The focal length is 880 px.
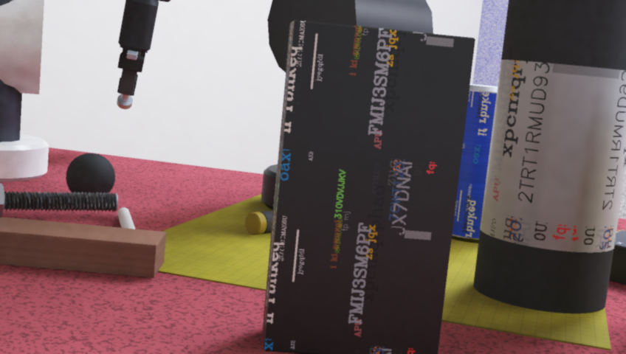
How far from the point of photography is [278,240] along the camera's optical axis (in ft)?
1.401

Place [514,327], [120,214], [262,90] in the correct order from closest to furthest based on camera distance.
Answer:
[514,327] → [120,214] → [262,90]

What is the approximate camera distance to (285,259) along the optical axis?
0.429 metres

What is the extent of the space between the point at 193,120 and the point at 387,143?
12.316 feet

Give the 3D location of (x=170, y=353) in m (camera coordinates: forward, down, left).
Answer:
(0.419, 0.084, 0.068)

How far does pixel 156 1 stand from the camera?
1.037 m

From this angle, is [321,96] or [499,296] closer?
[321,96]

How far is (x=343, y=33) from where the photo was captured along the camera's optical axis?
0.415m

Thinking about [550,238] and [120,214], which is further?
[120,214]

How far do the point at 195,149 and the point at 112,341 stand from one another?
12.332ft

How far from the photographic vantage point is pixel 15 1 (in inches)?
33.00

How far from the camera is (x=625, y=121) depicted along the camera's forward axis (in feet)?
1.807

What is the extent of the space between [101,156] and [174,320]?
340 mm

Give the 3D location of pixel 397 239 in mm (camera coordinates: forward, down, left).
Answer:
(432, 31, -42)

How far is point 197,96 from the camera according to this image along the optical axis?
411.2 cm

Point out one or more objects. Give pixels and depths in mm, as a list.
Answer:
- ball [90, 174]: 760 mm

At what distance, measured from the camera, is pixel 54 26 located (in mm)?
3724

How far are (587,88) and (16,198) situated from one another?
0.430 m
